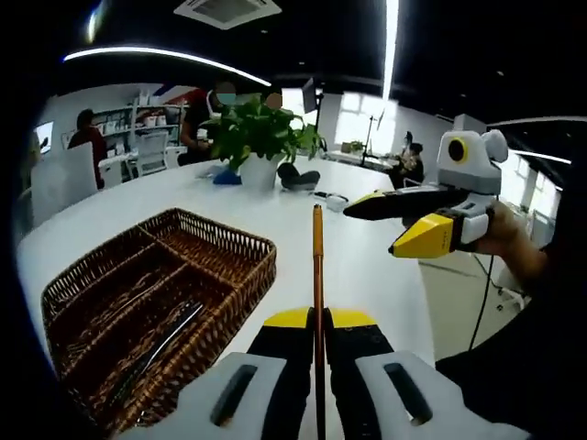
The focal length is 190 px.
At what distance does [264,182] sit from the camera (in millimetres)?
649

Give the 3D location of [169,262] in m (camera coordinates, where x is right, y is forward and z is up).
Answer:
(-0.203, 0.221, -0.054)

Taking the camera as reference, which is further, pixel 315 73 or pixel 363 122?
pixel 363 122

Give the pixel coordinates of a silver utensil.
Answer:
(163,340)

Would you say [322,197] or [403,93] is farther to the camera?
[403,93]

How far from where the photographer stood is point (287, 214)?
1.607 feet

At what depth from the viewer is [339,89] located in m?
4.068

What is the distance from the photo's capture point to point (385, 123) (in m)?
4.031

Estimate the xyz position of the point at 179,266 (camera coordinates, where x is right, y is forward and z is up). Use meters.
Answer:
(-0.175, 0.211, -0.055)

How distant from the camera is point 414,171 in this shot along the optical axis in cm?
235.7

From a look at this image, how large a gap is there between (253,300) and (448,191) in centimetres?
25.8

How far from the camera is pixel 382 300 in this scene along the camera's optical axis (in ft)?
0.857

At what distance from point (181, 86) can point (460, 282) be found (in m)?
5.921

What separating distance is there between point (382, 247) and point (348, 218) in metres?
0.152

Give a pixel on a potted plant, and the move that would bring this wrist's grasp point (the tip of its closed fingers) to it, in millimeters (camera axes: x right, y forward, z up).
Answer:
(261,137), offset (-144, 405, 313)

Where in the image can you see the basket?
[246, 276]

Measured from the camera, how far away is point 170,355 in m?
0.124

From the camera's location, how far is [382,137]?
4.110m

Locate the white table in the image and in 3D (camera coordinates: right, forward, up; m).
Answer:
(367, 276), at (0.096, 0.311, -0.086)

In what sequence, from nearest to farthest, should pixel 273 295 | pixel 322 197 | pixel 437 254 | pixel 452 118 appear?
1. pixel 437 254
2. pixel 273 295
3. pixel 322 197
4. pixel 452 118

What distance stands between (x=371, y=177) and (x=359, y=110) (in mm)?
3967
